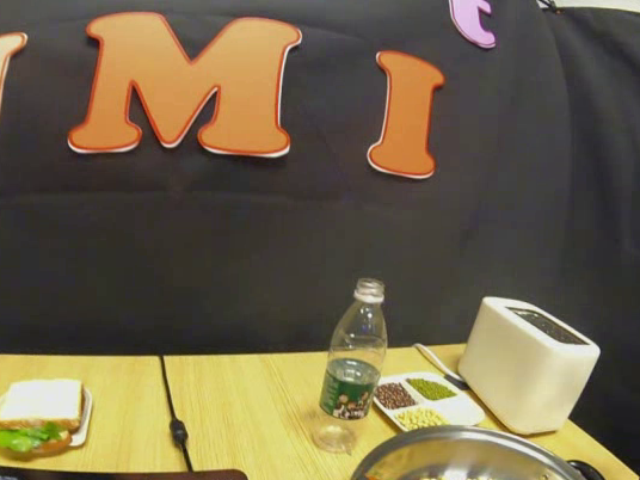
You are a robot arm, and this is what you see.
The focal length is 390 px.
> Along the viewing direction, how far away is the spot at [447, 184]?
72.3 cm
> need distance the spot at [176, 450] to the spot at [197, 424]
6.0 cm
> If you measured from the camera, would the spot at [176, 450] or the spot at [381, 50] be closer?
the spot at [176, 450]
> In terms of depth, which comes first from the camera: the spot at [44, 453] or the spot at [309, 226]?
the spot at [44, 453]
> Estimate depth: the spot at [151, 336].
63.1 cm
